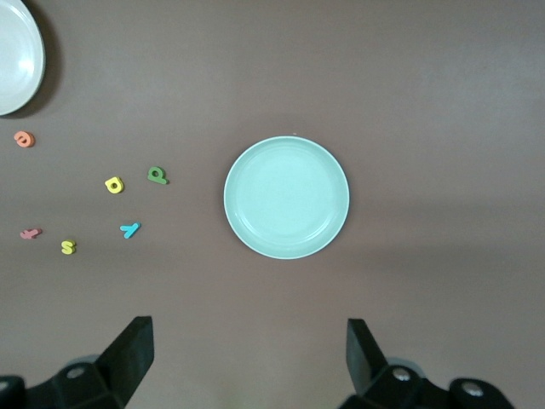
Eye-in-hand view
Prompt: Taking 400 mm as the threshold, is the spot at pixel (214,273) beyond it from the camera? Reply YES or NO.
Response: YES.

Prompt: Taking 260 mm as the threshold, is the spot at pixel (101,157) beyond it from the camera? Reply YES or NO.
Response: YES.

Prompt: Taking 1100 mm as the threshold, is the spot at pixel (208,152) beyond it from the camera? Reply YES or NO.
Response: NO.

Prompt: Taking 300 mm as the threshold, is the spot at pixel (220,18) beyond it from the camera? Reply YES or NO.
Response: YES.

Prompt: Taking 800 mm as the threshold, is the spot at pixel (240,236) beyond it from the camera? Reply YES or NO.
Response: NO.

